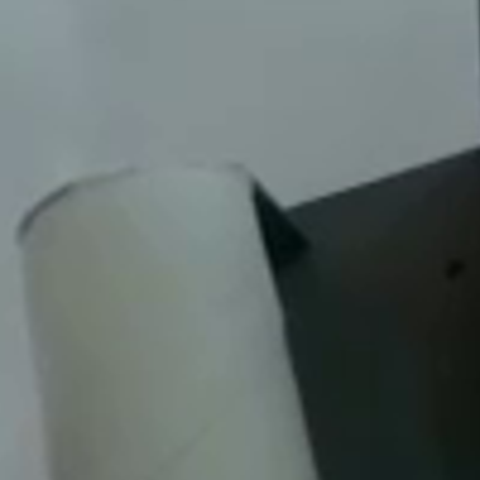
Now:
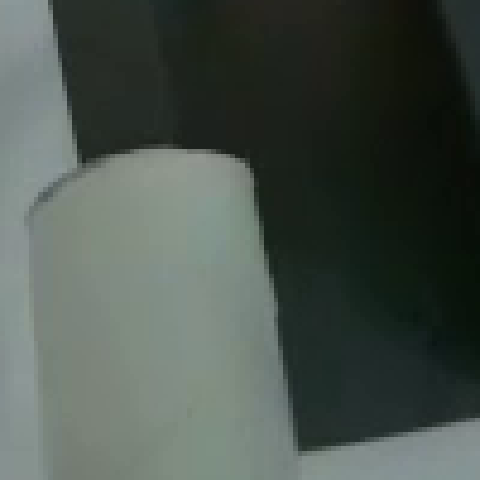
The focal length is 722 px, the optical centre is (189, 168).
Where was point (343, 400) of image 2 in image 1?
out of view
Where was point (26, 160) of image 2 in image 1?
out of view
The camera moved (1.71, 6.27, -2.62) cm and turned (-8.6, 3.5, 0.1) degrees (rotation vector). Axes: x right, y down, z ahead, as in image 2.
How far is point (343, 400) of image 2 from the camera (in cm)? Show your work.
Same point in image 1: out of view, so can't triangulate
Depth by eye ≈ 17.9 cm
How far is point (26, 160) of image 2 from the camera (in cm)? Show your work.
Same point in image 1: out of view, so can't triangulate
Depth by eye ≈ 22.3 cm
